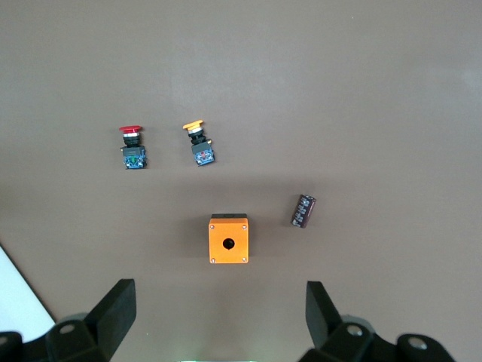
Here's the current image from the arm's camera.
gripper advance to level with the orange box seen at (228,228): 36.3 centimetres
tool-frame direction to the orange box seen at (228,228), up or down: down
